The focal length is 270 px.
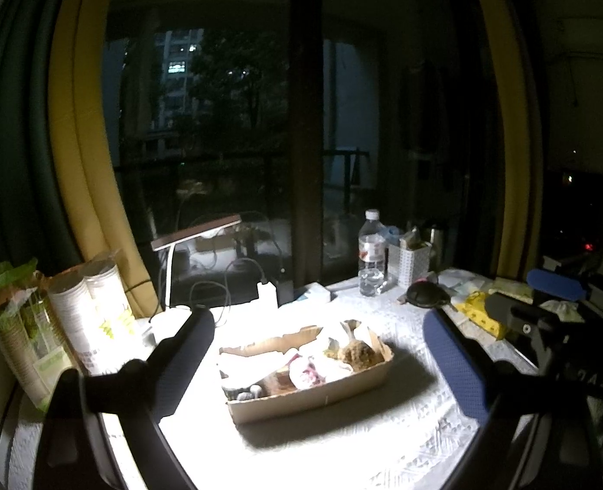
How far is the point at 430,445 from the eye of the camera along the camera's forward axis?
0.857 feet

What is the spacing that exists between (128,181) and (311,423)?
0.621 m

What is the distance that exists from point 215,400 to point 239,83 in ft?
2.274

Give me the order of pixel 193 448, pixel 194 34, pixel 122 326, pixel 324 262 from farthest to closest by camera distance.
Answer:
1. pixel 324 262
2. pixel 194 34
3. pixel 122 326
4. pixel 193 448

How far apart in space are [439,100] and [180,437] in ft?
4.093

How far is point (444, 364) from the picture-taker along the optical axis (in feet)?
0.291

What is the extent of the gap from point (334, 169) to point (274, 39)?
0.421 meters

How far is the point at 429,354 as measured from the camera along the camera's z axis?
44.8cm

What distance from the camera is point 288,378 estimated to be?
1.241ft

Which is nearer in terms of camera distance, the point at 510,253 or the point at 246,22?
the point at 246,22

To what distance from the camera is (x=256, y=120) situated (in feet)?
2.040

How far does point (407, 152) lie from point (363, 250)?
43.2 centimetres

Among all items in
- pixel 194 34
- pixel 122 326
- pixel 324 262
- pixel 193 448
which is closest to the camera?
pixel 193 448

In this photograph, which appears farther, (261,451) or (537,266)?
(537,266)

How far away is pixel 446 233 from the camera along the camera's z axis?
0.744 m

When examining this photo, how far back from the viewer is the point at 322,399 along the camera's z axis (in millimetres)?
348

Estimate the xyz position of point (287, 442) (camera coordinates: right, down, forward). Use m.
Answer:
(-0.024, 0.278, 0.298)

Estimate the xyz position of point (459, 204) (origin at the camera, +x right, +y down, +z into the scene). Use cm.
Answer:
(70.8, -17.8, 103.5)

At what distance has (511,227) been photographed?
0.769 m

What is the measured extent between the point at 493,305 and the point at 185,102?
68.1cm

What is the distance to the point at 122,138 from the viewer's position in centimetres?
48.4

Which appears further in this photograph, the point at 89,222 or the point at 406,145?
the point at 406,145

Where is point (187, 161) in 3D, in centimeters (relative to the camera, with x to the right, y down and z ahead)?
(-27.8, -19.7, 57.5)
